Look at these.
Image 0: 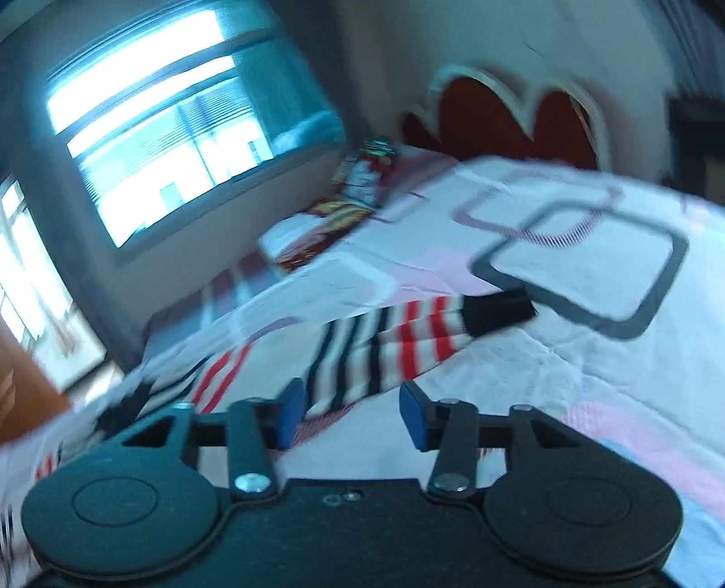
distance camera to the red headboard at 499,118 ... 1.30 m
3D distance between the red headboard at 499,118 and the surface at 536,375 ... 1.49 m
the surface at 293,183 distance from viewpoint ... 1.97 m
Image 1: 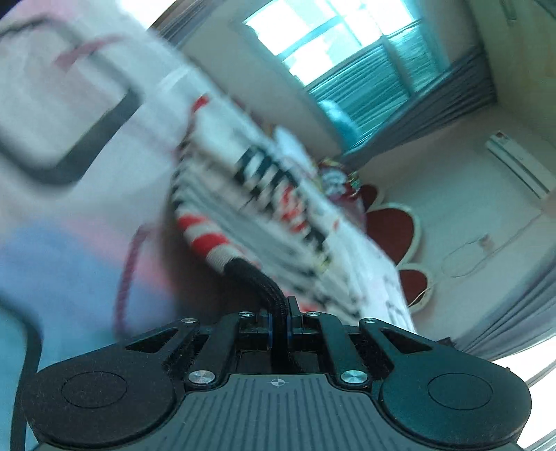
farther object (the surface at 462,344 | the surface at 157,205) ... the surface at 462,344
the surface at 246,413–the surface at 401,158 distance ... 2.77 m
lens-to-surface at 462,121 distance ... 1.99 m
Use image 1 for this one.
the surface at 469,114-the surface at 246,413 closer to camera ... the surface at 246,413
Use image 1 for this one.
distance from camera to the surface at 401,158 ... 2.34 m
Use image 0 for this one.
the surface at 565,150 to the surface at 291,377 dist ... 1.37 m
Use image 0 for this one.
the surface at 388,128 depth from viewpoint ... 2.01 m
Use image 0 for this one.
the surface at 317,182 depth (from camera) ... 2.03 m
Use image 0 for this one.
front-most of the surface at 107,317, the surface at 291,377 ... the surface at 291,377
